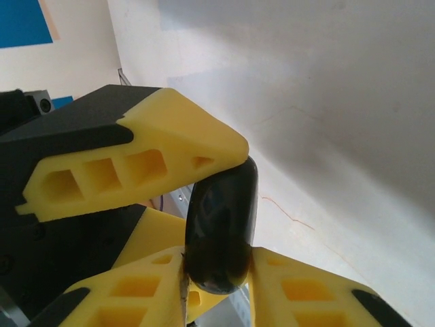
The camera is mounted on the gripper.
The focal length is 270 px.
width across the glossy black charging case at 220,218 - 22 mm.
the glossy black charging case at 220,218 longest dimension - 40 mm.
